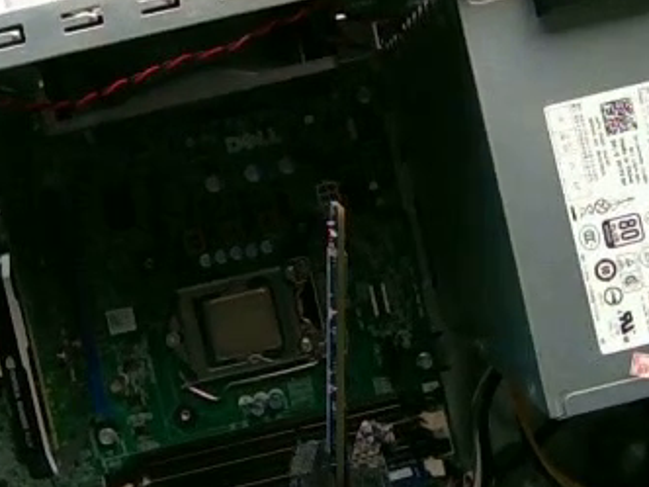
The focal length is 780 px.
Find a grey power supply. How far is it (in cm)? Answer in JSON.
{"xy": [624, 202], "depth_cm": 23.4}
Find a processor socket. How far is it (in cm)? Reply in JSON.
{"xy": [237, 323], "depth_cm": 36.8}
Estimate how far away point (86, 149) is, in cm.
37.1
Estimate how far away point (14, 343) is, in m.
0.300
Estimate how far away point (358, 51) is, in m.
0.344
